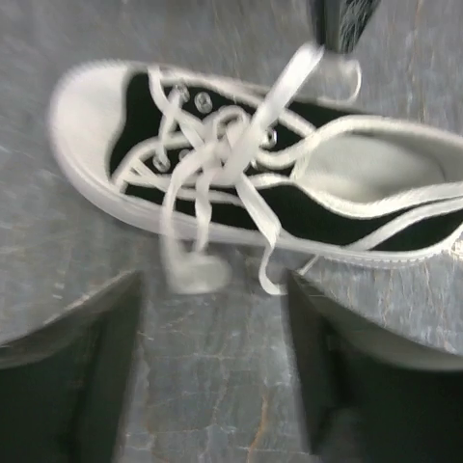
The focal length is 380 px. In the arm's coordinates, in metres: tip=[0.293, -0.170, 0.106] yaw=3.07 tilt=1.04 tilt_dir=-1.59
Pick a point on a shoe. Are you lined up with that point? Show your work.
Shoe: at (187, 154)
Going straight down, the gripper lands at: (230, 285)
Error right in the picture: about -0.019 m
Error up in the picture: about 0.069 m
Picture right, in the arm's axes = (cos(yaw), sin(yaw)) = (cos(3.07), sin(3.07)) = (-0.997, 0.072)
Picture up, in the arm's axes = (-sin(yaw), cos(yaw)) = (-0.072, -0.997)
Move = error right * picture right + error up * picture up = -0.019 * (-0.997, 0.072) + 0.069 * (-0.072, -0.997) = (0.014, -0.070) m
Goal = tip + move = (0.293, -0.170) + (0.014, -0.070) = (0.307, -0.240) m
Distance to move = sqrt(0.014^2 + (-0.070)^2) = 0.071 m
Lined up (within 0.02 m)? 0.071 >= 0.02, so no
